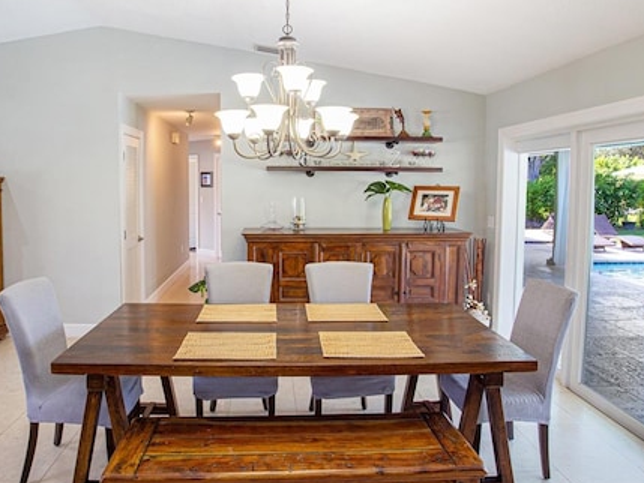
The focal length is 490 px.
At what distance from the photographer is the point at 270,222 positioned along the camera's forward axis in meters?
4.61

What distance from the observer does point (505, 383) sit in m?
2.57

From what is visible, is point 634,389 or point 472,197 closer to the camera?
point 634,389

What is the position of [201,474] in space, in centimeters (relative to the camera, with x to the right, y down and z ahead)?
(-43, 83, 177)

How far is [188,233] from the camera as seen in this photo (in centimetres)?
886

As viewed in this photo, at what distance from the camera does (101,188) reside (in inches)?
174

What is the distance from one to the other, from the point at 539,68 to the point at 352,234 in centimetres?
187

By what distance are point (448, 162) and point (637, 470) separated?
9.28 ft

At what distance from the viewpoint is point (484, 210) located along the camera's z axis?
472cm

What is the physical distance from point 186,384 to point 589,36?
3.47 metres

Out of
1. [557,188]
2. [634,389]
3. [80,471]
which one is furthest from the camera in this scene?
[557,188]

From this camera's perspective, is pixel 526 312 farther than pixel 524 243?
No

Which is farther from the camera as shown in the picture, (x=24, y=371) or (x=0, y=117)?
(x=0, y=117)

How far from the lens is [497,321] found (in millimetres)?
4541

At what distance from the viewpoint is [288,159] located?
4580mm

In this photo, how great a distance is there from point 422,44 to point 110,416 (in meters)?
3.09

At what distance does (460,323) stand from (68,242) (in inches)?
143

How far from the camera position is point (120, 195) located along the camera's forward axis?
4466mm

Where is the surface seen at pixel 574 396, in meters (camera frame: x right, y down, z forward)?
(1.71, 1.05, 3.57)

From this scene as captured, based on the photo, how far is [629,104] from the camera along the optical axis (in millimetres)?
2840

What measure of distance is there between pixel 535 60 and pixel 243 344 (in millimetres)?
2797

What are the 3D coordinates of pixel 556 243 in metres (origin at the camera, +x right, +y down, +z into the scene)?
(1.75, 0.01, 3.85)

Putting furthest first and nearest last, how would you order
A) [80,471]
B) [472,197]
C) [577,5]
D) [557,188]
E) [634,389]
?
[472,197]
[557,188]
[634,389]
[577,5]
[80,471]
